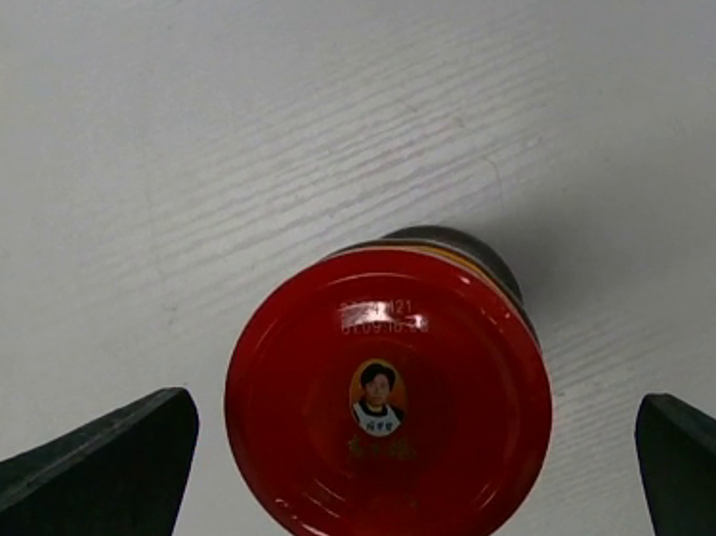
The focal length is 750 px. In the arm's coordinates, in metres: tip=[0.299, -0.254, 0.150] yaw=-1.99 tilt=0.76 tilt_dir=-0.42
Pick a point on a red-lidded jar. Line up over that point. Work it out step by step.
Red-lidded jar: pixel (388, 395)
Where the gripper would land: (415, 406)
Error right in the picture ≈ -0.004 m
Error up in the picture ≈ 0.005 m
Picture right, in the arm's axes = (cos(yaw), sin(yaw)) = (cos(-1.99), sin(-1.99)) = (-0.407, -0.913)
Picture up, in the arm's axes = (-sin(yaw), cos(yaw)) = (0.913, -0.407)
Move = error right × picture right + error up × picture up = -0.004 × (-0.407, -0.913) + 0.005 × (0.913, -0.407) = (0.006, 0.002) m
Goal = tip + move = (0.299, -0.254) + (0.006, 0.002) = (0.305, -0.252) m
Length of the move = √(0.006² + 0.002²) = 0.006 m
Lined up already (within 0.02 m)? 0.006 < 0.02, so yes
